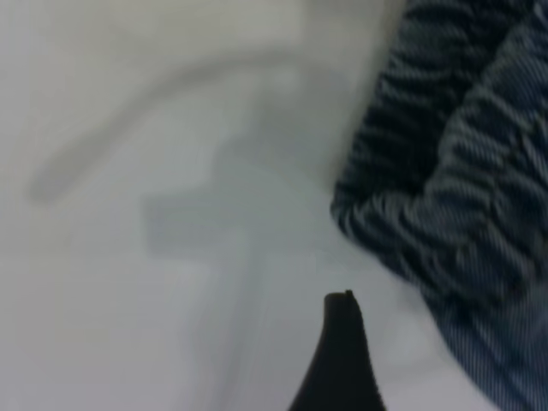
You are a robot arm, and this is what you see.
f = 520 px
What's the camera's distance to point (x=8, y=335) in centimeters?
roughly 14.6 cm
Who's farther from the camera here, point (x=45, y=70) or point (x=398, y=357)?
point (x=398, y=357)
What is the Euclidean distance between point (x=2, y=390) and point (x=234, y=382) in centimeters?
roughly 6.6 cm
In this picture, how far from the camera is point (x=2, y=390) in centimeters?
roughly 15.1 cm
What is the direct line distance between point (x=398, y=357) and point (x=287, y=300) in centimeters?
roughly 3.6 cm
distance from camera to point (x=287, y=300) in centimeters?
roughly 14.5 cm
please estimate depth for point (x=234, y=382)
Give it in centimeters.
roughly 15.1 cm
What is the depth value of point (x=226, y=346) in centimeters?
roughly 14.9 cm
